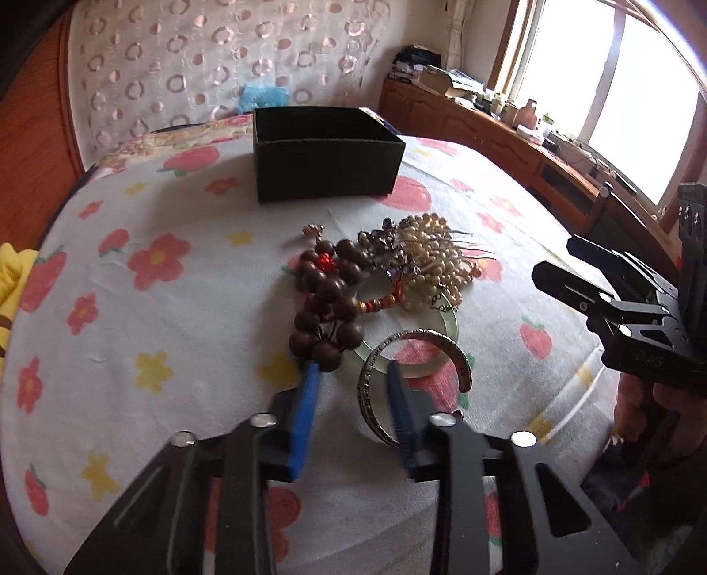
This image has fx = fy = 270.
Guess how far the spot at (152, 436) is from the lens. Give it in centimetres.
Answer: 9.5
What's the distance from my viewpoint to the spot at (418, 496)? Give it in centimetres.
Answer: 10.3
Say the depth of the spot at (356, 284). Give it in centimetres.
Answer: 16.4
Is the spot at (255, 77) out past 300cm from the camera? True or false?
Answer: False
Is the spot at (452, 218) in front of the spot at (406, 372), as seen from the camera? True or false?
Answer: False
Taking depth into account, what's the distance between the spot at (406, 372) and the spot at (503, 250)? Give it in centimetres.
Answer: 17.3
